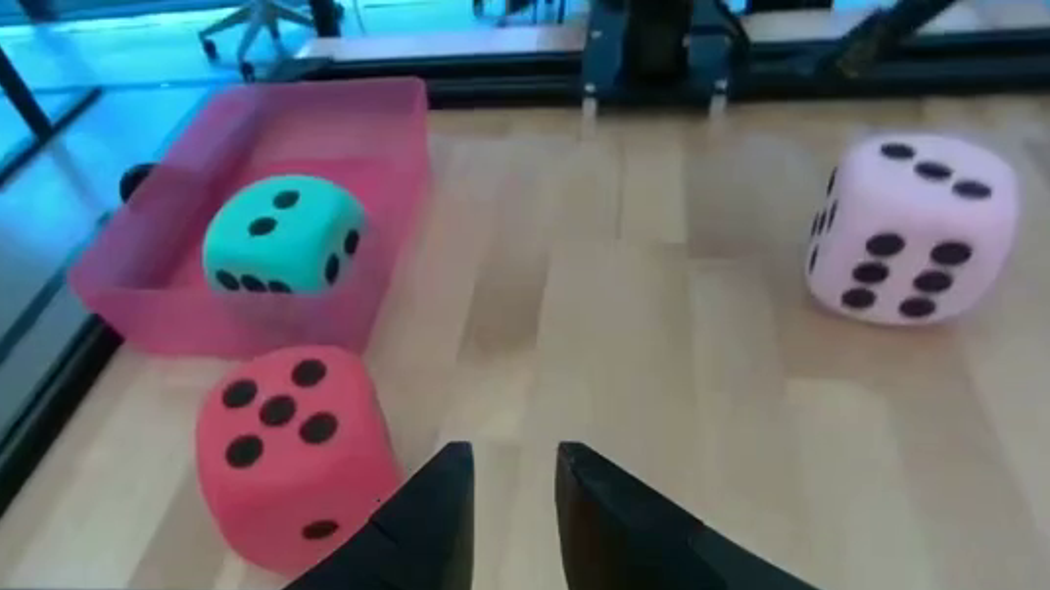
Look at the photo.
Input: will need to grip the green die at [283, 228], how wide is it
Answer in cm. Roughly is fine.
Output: Just about 9 centimetres.
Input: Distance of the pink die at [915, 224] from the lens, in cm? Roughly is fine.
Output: Around 31 centimetres.
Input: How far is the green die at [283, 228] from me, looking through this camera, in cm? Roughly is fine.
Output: 36 centimetres or so.
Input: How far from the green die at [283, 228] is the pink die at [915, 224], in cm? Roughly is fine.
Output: Close to 33 centimetres.
